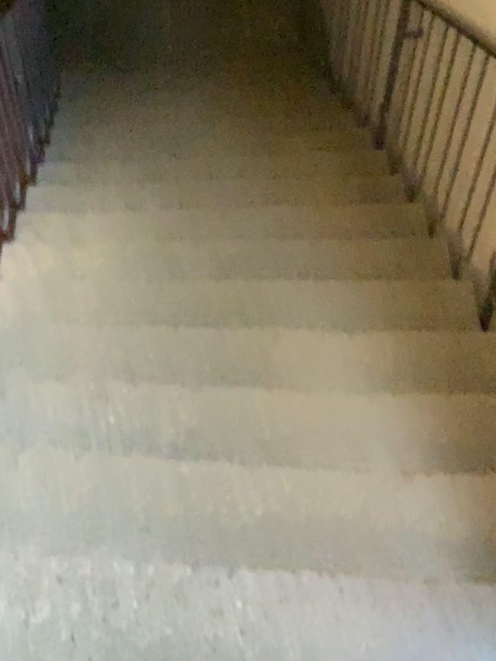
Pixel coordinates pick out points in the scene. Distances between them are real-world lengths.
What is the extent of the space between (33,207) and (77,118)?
3.85ft

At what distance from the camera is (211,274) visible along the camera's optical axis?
3.29 m

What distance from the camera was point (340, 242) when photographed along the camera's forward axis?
140 inches

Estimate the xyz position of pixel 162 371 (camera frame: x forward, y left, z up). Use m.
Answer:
(2.70, 0.24, -0.11)

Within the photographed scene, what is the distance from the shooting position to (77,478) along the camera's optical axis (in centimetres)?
224

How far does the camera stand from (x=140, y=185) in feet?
13.4

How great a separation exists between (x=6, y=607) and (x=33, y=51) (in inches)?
108

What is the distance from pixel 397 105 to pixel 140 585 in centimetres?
288

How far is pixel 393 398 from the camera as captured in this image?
2.59 metres

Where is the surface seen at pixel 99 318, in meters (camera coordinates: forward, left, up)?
(3.00, 0.46, 0.04)

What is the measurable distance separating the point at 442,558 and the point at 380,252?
5.39 ft

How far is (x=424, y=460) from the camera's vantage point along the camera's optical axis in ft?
7.71

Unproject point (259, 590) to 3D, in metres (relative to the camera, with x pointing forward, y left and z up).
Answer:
(1.90, -0.02, -0.50)

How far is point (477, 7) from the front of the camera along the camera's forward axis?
10.6 feet

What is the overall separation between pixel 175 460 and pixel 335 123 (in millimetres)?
2953

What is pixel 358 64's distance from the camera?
190 inches

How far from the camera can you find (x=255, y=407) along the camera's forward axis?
8.32ft
